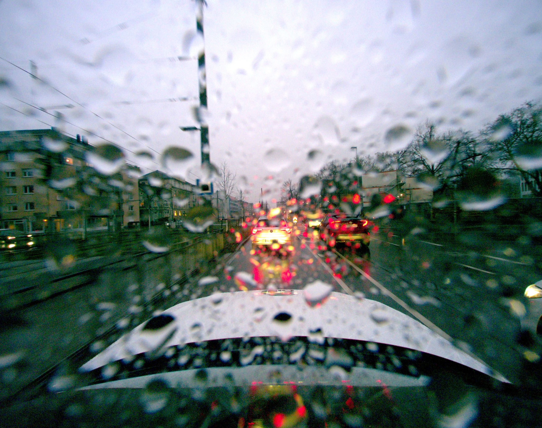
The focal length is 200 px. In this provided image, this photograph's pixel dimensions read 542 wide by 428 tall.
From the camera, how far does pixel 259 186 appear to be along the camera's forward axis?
772 centimetres

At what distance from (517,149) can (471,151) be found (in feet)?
86.5

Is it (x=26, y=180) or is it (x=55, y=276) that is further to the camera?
(x=26, y=180)

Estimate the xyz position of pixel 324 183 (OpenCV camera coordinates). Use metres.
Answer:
(14.47, -8.44, 59.12)

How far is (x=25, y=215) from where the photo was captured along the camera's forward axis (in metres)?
31.2

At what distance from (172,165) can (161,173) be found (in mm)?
431

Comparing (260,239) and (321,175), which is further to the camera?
(321,175)

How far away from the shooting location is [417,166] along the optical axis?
53981 millimetres

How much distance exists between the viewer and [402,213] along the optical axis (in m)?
26.5

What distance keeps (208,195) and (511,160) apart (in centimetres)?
5223

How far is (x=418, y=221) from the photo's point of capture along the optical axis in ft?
72.6

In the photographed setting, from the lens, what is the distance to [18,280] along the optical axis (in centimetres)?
521

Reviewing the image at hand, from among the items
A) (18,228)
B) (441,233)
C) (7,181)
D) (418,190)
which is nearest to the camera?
(441,233)

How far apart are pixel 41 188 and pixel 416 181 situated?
72604mm

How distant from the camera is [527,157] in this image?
32.0 metres

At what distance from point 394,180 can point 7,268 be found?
149ft

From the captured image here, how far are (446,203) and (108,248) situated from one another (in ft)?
93.9

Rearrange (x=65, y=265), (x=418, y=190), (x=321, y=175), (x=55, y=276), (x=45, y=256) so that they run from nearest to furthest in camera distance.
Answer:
(x=55, y=276) → (x=65, y=265) → (x=45, y=256) → (x=418, y=190) → (x=321, y=175)

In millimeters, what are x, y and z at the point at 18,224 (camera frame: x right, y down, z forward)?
(-38872, 1812, 30700)

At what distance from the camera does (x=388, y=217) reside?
28720mm

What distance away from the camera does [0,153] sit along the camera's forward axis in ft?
110

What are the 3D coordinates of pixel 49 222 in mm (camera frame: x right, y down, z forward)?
(-37457, 1564, 33661)
